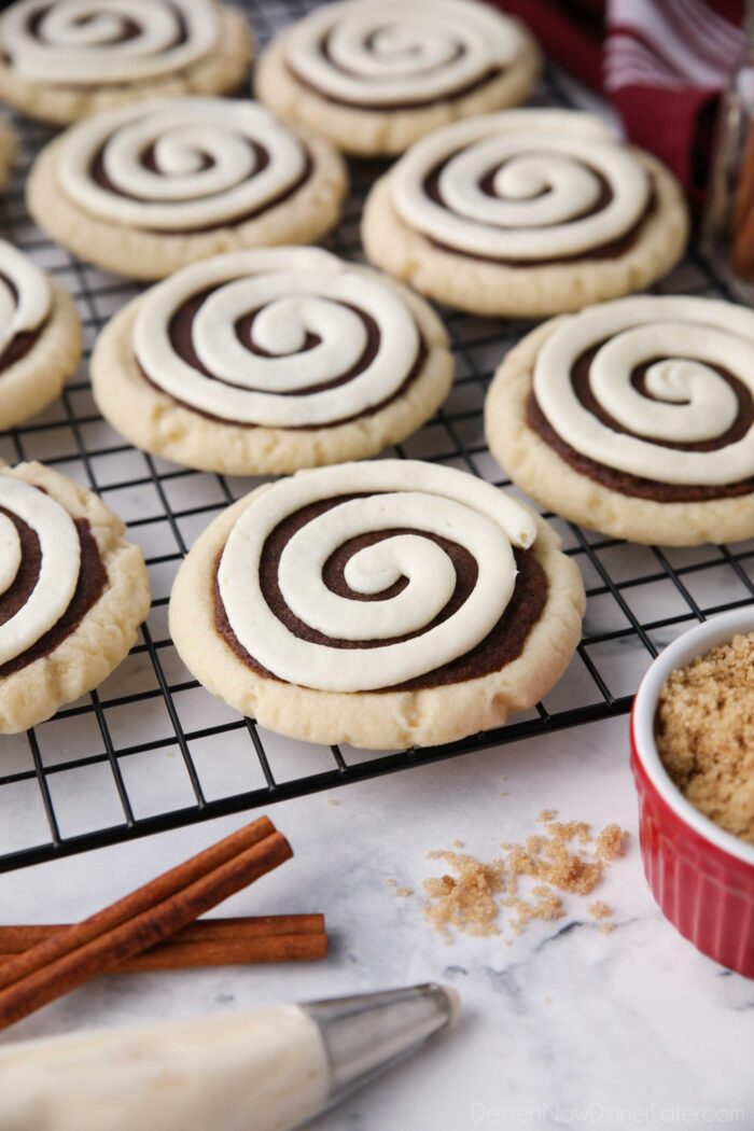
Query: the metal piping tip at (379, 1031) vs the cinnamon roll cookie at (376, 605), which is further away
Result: The cinnamon roll cookie
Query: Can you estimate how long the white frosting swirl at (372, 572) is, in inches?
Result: 2.7 inches
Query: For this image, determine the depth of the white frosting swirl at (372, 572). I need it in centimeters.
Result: 40.9 centimeters
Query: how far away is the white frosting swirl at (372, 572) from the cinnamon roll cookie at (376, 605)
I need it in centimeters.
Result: 1.0 centimeters
